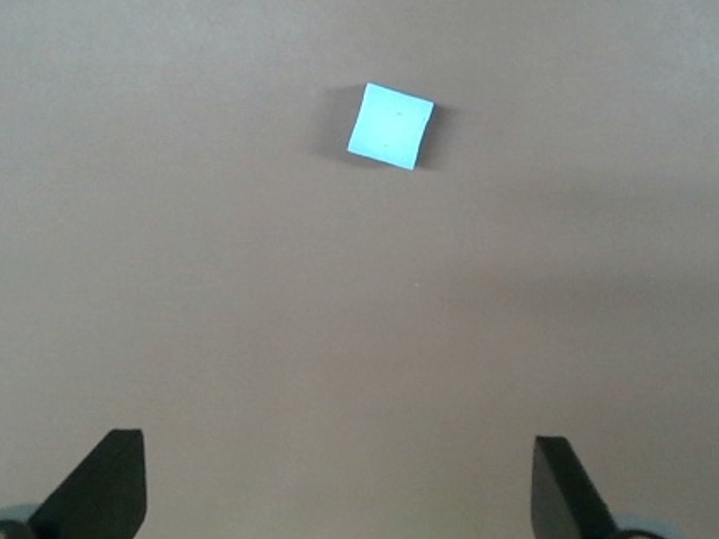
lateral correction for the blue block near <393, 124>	right
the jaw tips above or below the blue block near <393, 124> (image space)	below
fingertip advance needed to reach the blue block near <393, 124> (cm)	40.9
